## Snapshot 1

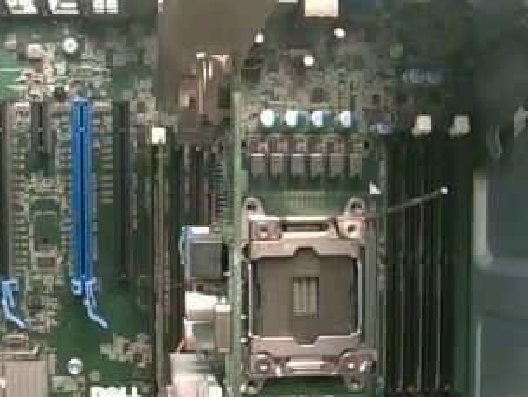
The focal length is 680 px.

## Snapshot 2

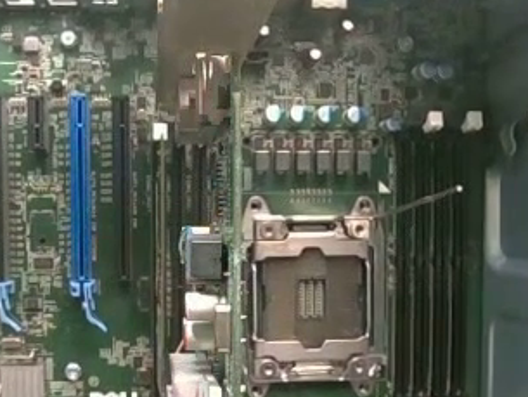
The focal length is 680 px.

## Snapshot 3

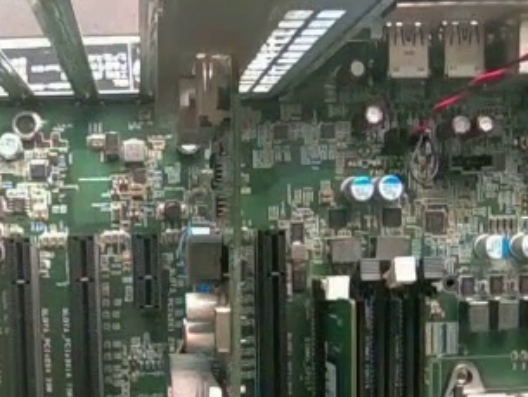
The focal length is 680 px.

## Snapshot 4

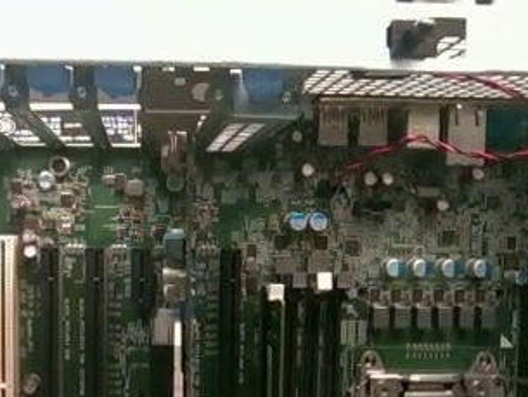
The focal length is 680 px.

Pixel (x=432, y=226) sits 0.333 m from the camera.
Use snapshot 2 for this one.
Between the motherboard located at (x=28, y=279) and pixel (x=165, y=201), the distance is 0.078 m.
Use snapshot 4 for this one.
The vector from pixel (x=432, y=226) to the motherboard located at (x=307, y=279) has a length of 0.066 m.
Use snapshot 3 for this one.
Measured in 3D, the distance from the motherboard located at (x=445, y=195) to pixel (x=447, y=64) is 0.043 m.
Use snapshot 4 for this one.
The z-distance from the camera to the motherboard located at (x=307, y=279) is 0.312 m.
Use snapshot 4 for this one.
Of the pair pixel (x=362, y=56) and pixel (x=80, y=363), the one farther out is pixel (x=80, y=363).
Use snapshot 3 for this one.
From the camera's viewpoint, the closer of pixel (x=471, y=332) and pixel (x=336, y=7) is pixel (x=336, y=7).
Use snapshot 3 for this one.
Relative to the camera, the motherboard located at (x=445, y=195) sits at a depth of 0.242 m.
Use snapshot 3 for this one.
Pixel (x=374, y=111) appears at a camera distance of 0.228 m.
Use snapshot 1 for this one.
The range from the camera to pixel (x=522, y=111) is 0.345 m.
